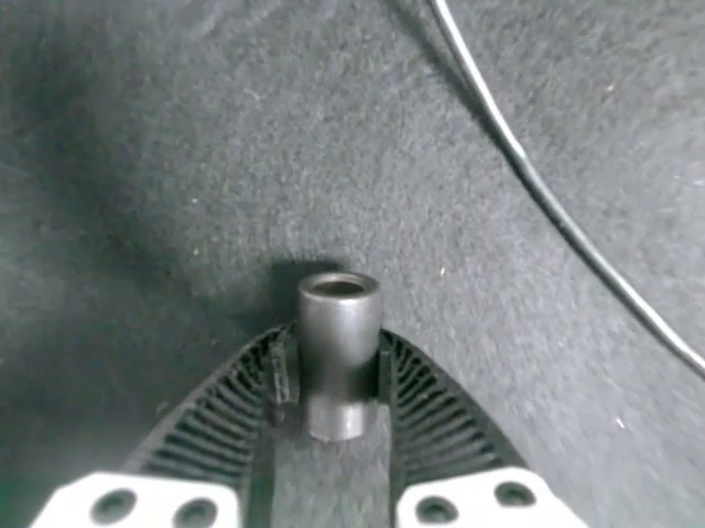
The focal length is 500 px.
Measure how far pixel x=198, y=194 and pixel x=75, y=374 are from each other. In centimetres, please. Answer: 7
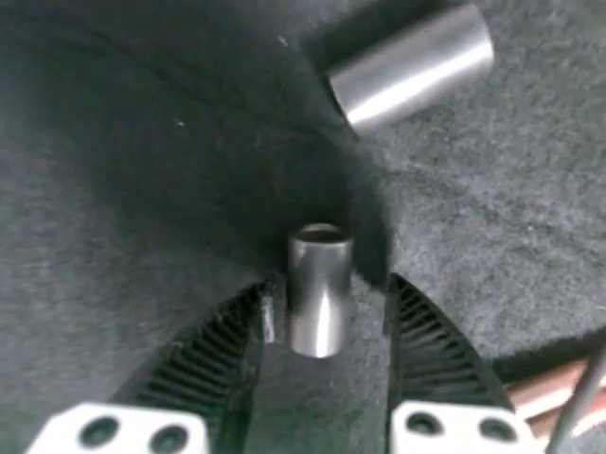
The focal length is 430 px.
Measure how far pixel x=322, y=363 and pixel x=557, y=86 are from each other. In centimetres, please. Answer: 12
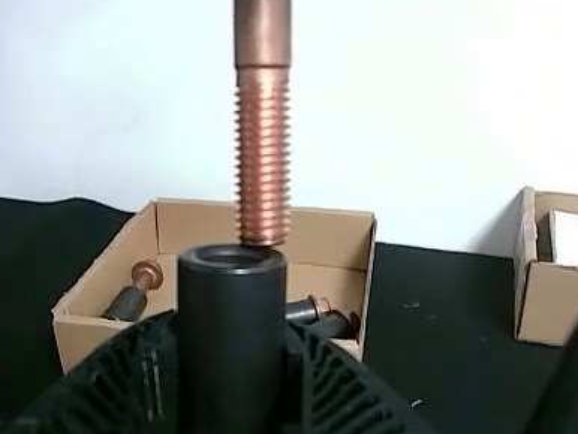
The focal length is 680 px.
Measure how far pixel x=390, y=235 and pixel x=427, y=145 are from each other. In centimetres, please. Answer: 7
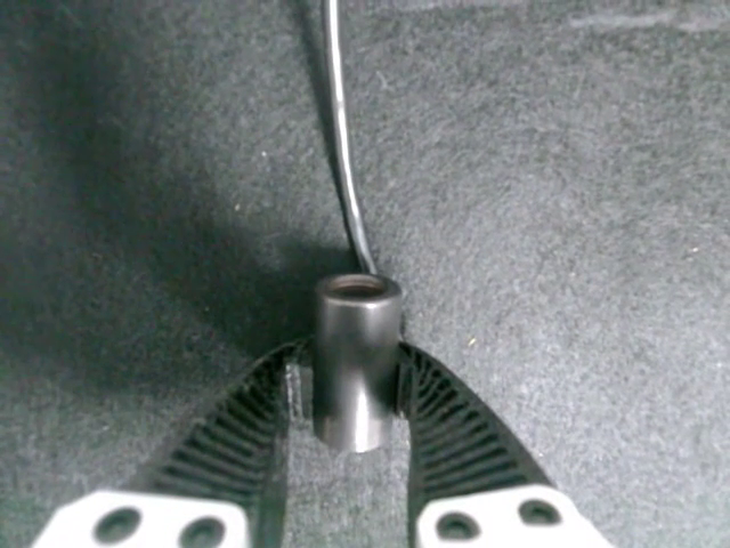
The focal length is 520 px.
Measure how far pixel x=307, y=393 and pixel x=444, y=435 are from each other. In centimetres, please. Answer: 3
